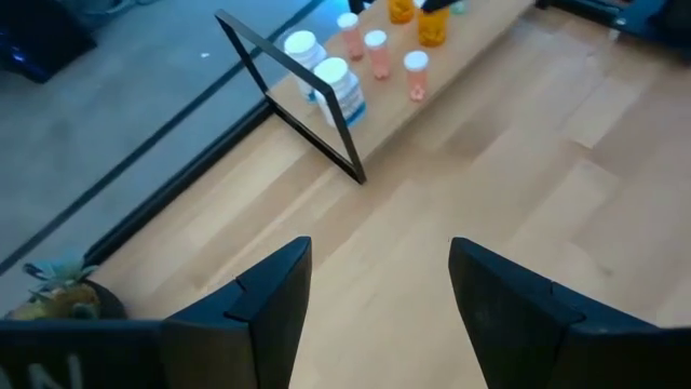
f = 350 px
Operator question: is the white bottle seen at (303,48) on the right of the gripper? Answer yes or no.
No
Operator question: is the white cap seen at (416,59) on the right of the gripper? Answer yes or no.
Yes
Operator question: is the black frame rail seen at (233,27) on the right of the gripper? Answer yes or no.
No
what is distance of the white bottle seen at (303,48) to the camera
Report lengths in centimetres.
Roughly 41.7 cm
